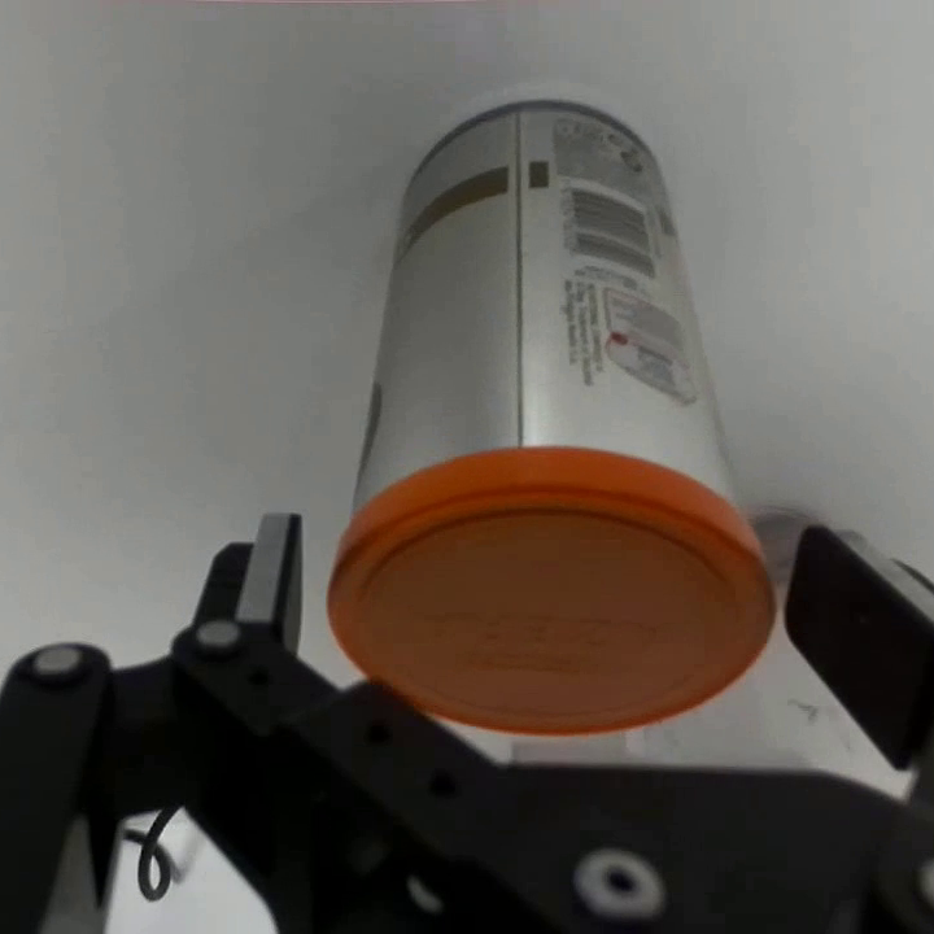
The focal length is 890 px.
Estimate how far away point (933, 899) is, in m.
0.07
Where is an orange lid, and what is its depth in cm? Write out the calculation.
Pixel: (550, 592)
Edges: (330, 590), (771, 590)
Size in pixels = 771 - 330 = 441 px
True size ≈ 7.3 cm
Distance = focal length · true size / size in pixels = 890 · 7.3 / 441 = 14.7 cm
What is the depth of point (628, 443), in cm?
13.8
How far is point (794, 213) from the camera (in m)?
0.24
